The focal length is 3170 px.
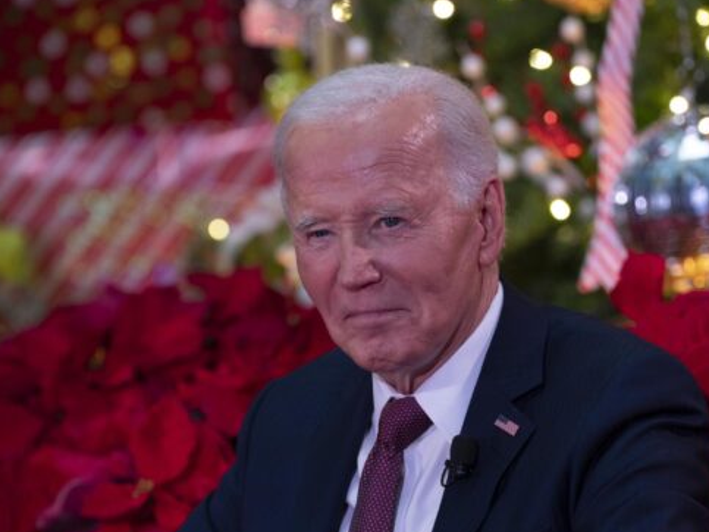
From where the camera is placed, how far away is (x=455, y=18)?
25.7 feet

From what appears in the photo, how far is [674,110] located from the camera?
5.01m

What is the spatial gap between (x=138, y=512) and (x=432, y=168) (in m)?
0.97

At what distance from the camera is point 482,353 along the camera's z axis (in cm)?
315

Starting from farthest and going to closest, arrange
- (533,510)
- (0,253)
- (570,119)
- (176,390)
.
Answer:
(0,253), (570,119), (176,390), (533,510)

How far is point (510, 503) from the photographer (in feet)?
9.38

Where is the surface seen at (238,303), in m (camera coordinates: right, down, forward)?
(-0.16, 0.05, 4.28)

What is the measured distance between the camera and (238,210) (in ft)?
39.2

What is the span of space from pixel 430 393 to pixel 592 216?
3867 millimetres

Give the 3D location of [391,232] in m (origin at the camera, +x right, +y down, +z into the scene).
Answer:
(0.03, -0.03, 3.00)

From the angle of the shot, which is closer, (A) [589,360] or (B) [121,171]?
(A) [589,360]

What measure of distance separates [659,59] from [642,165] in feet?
9.29

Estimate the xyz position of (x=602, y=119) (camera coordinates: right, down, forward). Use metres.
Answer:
(0.44, -0.26, 5.58)

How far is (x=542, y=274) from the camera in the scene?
7.68 metres

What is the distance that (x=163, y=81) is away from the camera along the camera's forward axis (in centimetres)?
1344

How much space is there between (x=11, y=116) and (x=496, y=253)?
447 inches

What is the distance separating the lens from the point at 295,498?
3289mm

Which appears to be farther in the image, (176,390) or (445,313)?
(176,390)

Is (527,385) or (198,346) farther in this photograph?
(198,346)

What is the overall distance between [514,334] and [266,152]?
31.7 feet

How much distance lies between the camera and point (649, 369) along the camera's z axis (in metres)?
2.82

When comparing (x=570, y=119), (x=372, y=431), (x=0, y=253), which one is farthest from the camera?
(x=0, y=253)

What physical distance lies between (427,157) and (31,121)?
11.4 m
